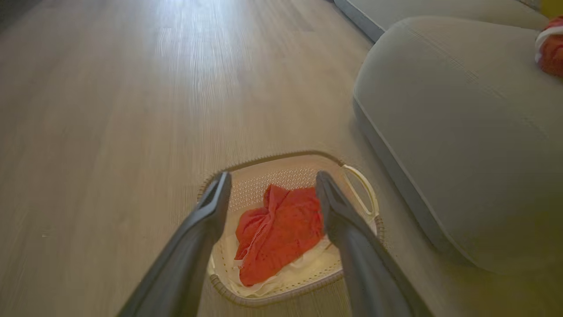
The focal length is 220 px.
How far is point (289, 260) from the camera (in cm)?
43.3
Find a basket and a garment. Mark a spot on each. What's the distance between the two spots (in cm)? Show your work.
Basket: pixel (288, 171), depth: about 47.2 cm
Garment: pixel (280, 227), depth: about 46.1 cm
Difference across the image: about 12.1 cm
Depth difference = 47.2 - 46.1 = 1.1 cm
Total distance = sqrt(difference across the image^2 + depth difference^2) = sqrt(12.1^2 + 1.1^2) = 12.1 cm
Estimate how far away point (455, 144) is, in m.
0.382
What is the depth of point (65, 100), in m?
0.670
